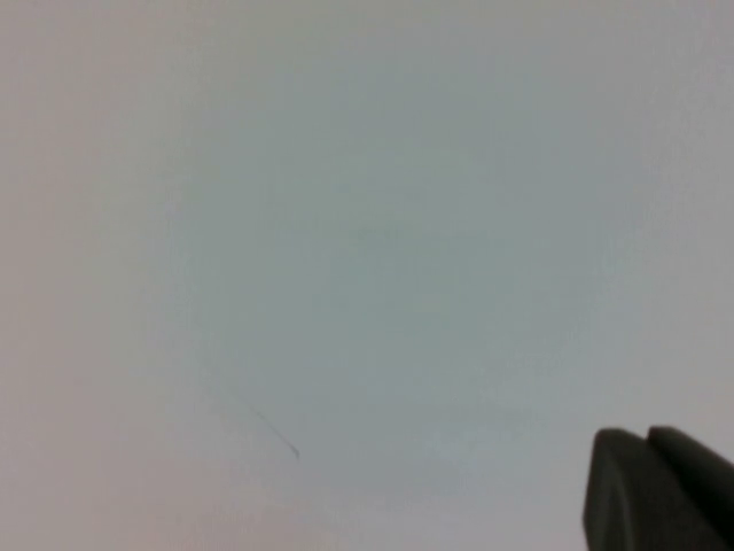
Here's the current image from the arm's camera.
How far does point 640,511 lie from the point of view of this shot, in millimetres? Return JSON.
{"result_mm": 89}
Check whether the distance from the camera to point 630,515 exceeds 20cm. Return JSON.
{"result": false}
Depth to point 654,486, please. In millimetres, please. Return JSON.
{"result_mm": 94}
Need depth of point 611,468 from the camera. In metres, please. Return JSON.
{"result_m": 0.105}
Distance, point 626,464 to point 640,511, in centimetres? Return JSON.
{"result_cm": 1.2}
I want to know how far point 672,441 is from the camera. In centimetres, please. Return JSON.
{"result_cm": 10.9}
